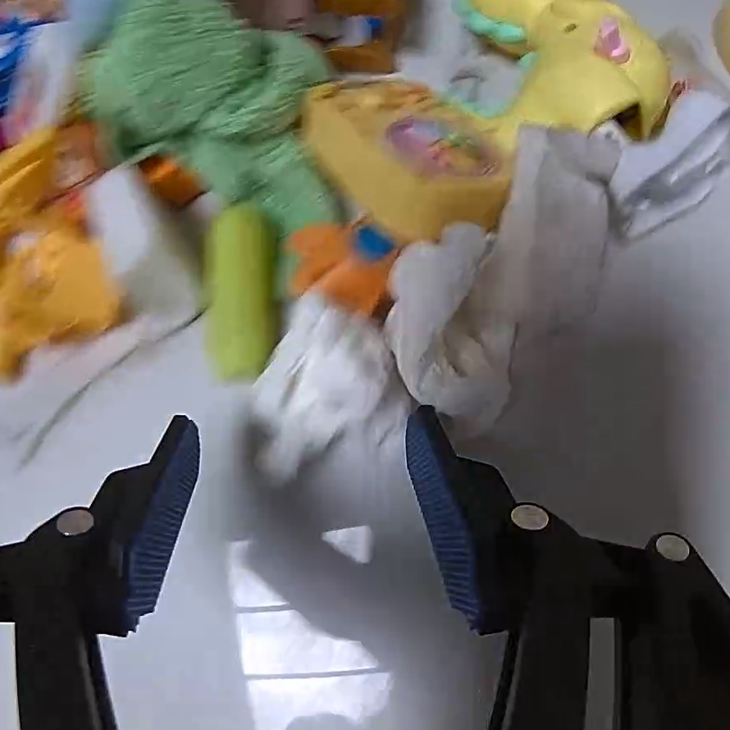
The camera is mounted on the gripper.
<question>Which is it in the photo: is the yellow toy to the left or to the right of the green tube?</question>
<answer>Right</answer>
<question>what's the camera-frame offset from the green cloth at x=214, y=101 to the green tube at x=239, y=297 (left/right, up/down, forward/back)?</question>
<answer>Right by 7 mm / down by 57 mm / forward by 7 mm</answer>
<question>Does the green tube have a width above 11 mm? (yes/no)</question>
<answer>Yes</answer>
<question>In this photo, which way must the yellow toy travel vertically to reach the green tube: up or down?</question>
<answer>Down</answer>
